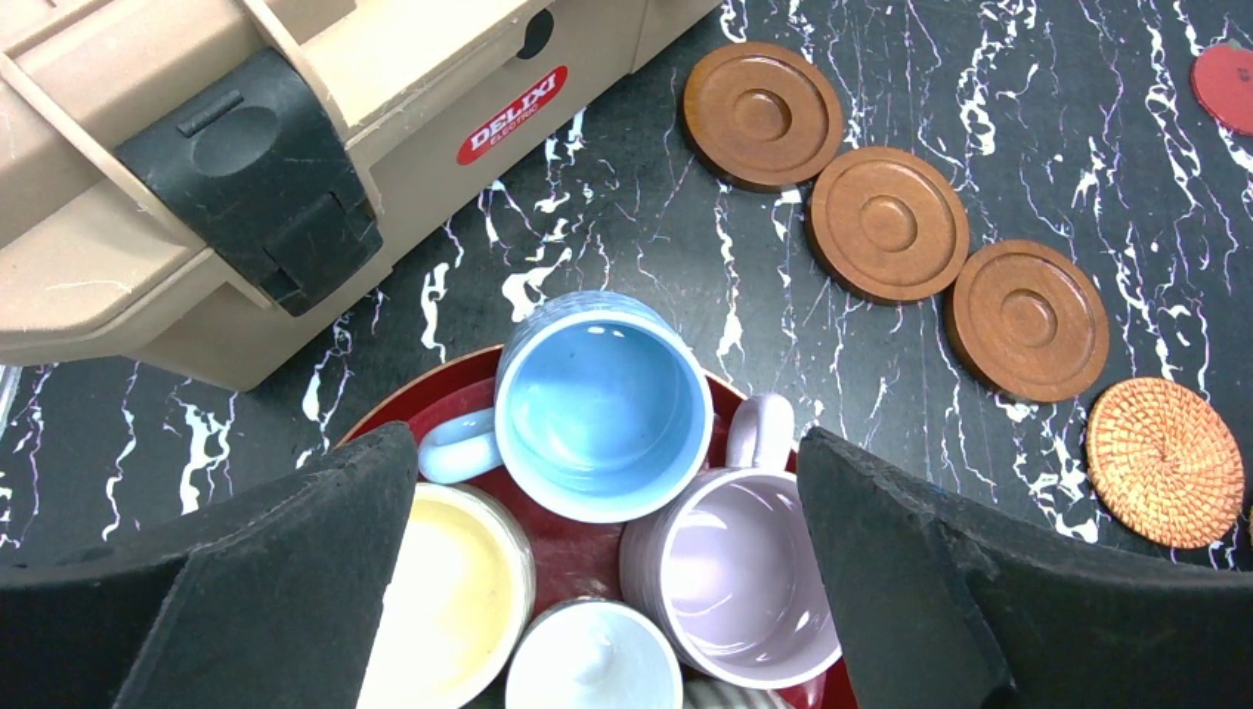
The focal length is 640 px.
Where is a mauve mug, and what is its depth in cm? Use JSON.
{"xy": [715, 560], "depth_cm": 33.4}
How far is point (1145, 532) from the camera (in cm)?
38.4
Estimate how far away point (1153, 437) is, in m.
0.402
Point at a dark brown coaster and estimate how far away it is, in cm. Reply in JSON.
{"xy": [763, 117], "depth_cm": 42.5}
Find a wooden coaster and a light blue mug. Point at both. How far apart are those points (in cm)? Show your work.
Wooden coaster: pixel (885, 225), depth ≈ 41.6 cm
Light blue mug: pixel (597, 421), depth ≈ 33.1 cm
Difference in the image plane ≈ 22.1 cm
Depth difference = 41.6 - 33.1 = 8.5 cm
Total distance = sqrt(difference in the image plane^2 + depth difference^2) = sqrt(22.1^2 + 8.5^2) = 23.7 cm
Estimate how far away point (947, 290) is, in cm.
41.3
